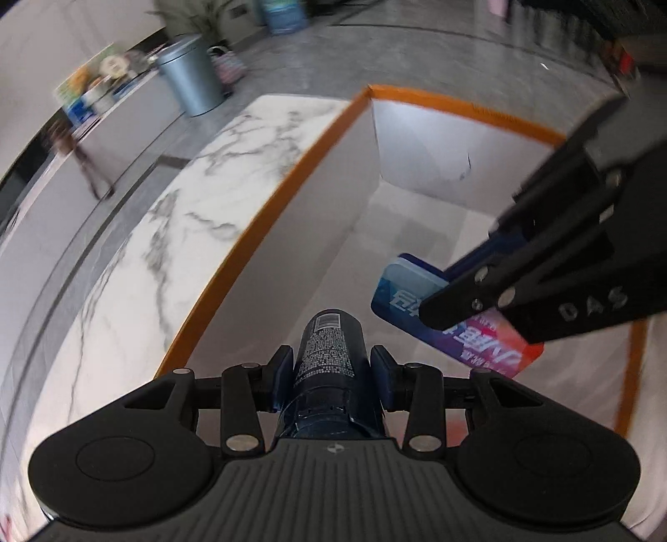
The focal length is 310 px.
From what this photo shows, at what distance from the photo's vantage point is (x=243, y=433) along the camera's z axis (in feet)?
0.214

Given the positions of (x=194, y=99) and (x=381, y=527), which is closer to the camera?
(x=381, y=527)

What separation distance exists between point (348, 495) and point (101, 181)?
5.387ft

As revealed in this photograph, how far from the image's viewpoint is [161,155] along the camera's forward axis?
1.210m

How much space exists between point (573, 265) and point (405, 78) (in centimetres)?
140.7

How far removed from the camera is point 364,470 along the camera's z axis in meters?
0.050

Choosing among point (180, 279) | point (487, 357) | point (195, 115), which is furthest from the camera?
point (195, 115)

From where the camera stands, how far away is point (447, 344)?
155 mm

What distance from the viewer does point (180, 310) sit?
0.937ft

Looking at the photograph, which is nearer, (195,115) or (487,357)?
(487,357)

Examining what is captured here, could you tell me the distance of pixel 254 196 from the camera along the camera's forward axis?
340 mm

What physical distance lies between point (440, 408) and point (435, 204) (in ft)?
0.802

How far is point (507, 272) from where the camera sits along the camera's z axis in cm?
9.2

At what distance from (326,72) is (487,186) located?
1398mm

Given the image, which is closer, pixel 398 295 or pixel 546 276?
pixel 546 276

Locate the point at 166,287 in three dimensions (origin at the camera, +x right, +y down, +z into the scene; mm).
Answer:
(-184, 10, 303)

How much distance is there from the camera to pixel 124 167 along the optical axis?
48.13 inches

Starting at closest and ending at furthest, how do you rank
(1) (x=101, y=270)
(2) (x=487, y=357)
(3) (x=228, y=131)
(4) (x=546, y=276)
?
(4) (x=546, y=276)
(2) (x=487, y=357)
(3) (x=228, y=131)
(1) (x=101, y=270)

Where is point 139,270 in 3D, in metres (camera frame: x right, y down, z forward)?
(-0.237, -0.010, 0.324)

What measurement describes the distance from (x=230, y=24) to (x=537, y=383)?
245.1cm

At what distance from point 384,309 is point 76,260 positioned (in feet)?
4.722

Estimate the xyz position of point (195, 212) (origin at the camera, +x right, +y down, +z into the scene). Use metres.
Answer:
(-0.171, -0.082, 0.349)

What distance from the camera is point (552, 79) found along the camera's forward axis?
1077 millimetres
